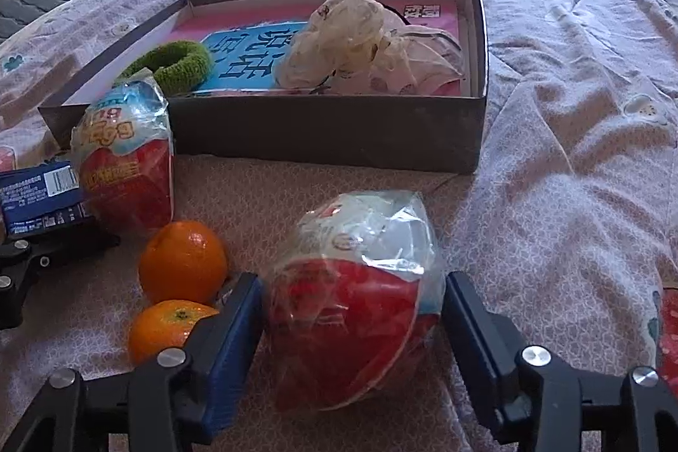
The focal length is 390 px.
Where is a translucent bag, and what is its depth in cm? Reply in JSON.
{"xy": [353, 296], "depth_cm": 8.7}
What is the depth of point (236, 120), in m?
0.179
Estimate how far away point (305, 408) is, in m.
0.090
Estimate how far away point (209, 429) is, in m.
0.061
